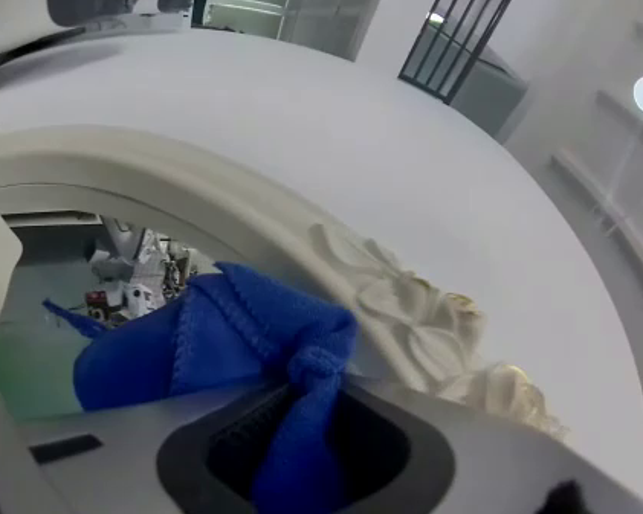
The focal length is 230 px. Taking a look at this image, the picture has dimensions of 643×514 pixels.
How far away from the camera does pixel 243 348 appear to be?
0.100 meters

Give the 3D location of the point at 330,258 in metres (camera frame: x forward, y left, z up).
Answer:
(0.123, -0.005, -0.001)

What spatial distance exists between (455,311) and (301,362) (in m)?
0.081

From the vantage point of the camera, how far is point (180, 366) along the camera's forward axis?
3.52 inches

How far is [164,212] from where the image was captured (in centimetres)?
14.5

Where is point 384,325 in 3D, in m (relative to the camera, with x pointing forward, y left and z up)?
(0.109, -0.031, -0.034)

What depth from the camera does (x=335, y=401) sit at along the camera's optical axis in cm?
8.5

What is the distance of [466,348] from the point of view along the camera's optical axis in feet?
0.338

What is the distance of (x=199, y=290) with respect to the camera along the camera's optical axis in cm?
10.4

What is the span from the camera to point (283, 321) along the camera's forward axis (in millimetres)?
103

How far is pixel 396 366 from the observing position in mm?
101

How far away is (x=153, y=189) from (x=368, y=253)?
0.481 feet

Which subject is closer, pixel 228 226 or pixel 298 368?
pixel 298 368

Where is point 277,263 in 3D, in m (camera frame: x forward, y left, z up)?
(0.128, 0.025, -0.003)

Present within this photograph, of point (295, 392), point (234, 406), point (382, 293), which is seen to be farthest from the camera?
point (382, 293)

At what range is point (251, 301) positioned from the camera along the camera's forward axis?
104 mm

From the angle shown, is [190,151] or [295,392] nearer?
[295,392]

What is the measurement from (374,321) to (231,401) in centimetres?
7.4

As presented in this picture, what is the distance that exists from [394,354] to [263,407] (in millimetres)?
64

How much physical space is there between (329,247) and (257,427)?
0.092 m

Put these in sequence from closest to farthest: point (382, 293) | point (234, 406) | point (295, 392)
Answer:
1. point (234, 406)
2. point (295, 392)
3. point (382, 293)

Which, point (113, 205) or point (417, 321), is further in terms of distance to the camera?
point (113, 205)

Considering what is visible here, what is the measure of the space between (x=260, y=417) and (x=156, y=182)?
0.486ft
